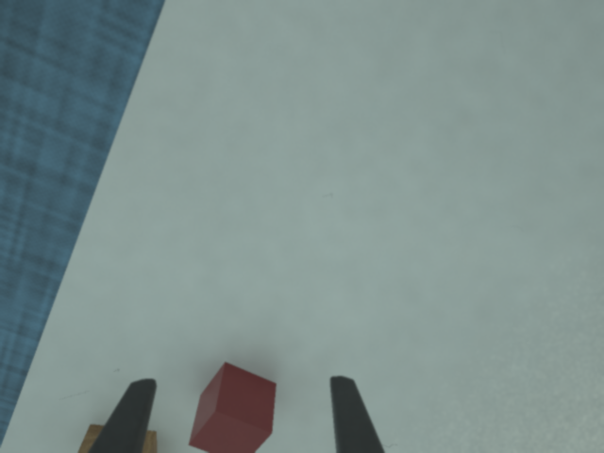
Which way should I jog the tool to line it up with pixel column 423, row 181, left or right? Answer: Right, as far as I can tell.
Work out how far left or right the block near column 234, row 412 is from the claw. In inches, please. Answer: It comes to 0.3 inches left.
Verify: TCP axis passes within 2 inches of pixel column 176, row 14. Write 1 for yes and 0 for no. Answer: 0
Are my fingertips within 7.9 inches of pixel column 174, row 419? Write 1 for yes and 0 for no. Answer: 1
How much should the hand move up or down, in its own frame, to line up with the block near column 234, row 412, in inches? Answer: It's 2.2 inches down.
